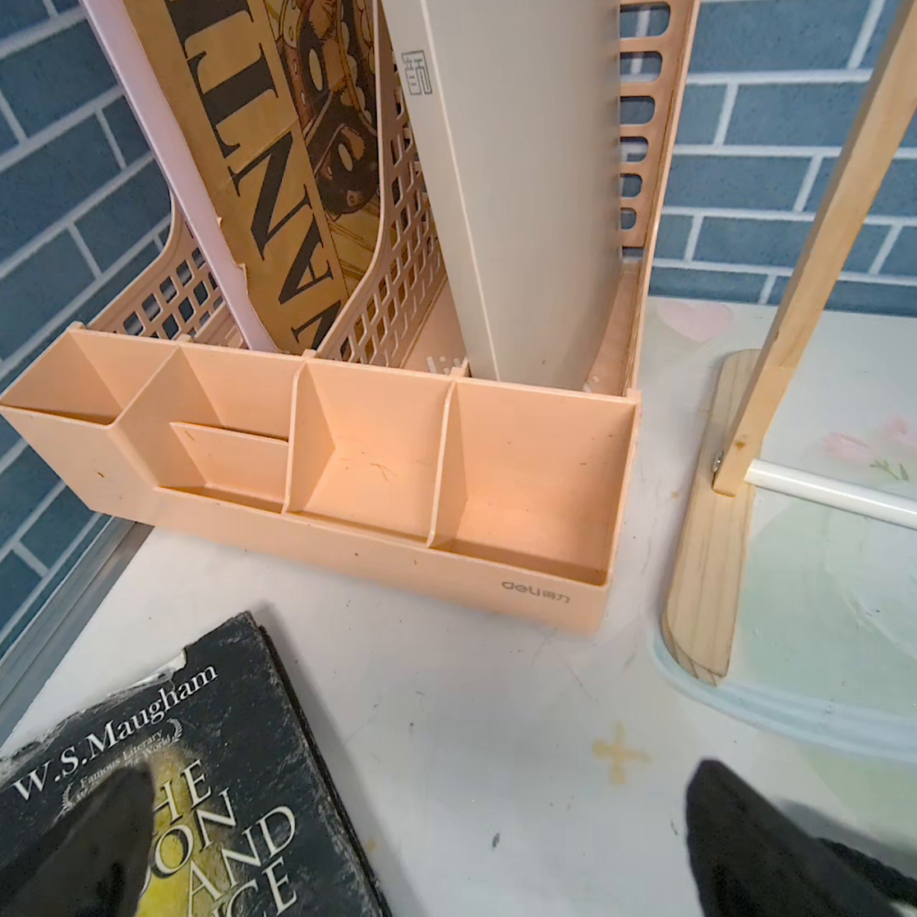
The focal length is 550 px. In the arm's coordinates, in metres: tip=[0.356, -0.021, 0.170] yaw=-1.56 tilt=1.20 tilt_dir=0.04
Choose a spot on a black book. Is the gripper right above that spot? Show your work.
Black book: at (256, 846)
Spot straight below the gripper: (451, 896)
Offset right in the picture ≈ -0.081 m
Offset up in the picture ≈ 0.016 m
Picture right, in the arm's axes = (cos(yaw), sin(yaw)) = (cos(-1.56), sin(-1.56)) = (0.011, -1.000)
Picture up, in the arm's axes = (-sin(yaw), cos(yaw)) = (1.000, 0.011)
Move = offset right × picture right + offset up × picture up = -0.081 × (0.011, -1.000) + 0.016 × (1.000, 0.011) = (0.015, 0.081) m
New position = tip + move = (0.356, -0.021) + (0.015, 0.081) = (0.371, 0.060) m
Length of the move = √(0.015² + 0.081²) = 0.082 m
Lined up (within 0.02 m)? 0.082 ≥ 0.02, so no
